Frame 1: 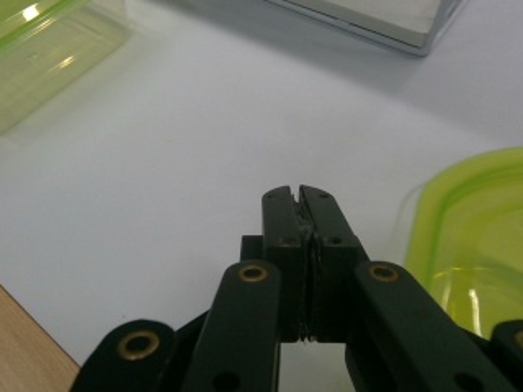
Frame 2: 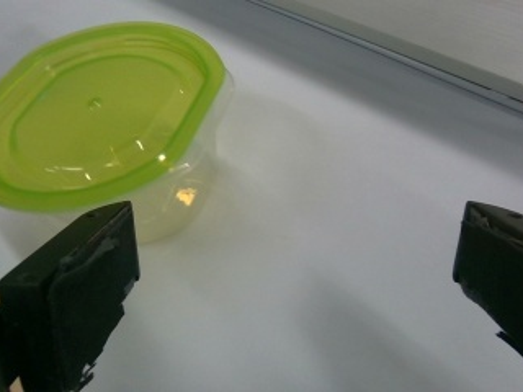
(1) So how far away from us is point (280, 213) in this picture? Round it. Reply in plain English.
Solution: 18 centimeters.
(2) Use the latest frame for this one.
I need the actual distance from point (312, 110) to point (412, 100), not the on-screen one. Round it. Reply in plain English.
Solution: Estimated: 6 centimeters.
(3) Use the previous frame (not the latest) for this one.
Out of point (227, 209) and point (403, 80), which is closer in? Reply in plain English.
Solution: Pretty sure it's point (227, 209).
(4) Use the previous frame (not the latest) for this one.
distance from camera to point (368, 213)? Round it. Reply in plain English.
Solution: It's 18 centimeters away.
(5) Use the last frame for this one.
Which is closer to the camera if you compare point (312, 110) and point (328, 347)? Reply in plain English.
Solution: Point (328, 347) is closer.
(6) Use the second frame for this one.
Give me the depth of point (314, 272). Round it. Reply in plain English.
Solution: It's 16 centimeters away.
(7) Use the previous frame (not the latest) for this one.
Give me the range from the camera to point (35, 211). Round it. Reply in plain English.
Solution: It's roughly 20 centimeters from the lens.
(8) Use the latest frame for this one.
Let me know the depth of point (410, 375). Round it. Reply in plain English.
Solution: The depth is 13 centimeters.
